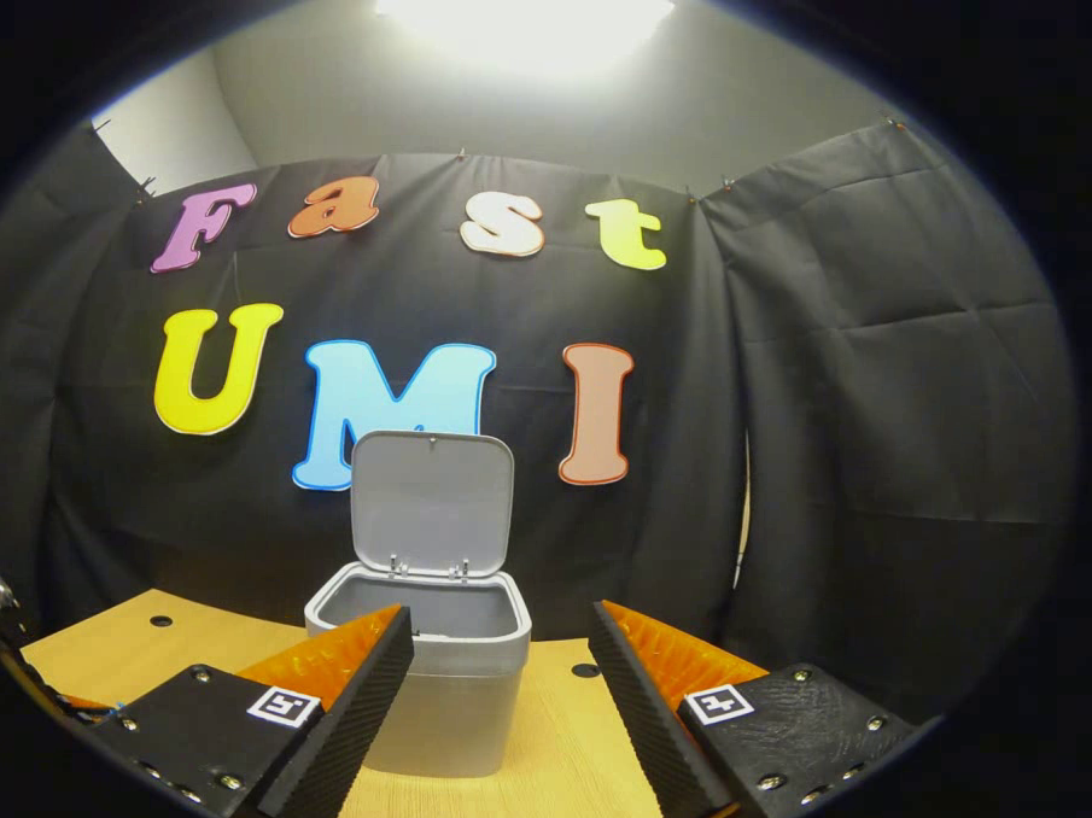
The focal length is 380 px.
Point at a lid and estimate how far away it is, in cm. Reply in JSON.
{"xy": [430, 478], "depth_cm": 46.0}
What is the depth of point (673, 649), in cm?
10.2
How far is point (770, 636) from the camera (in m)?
0.583
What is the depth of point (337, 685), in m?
0.082
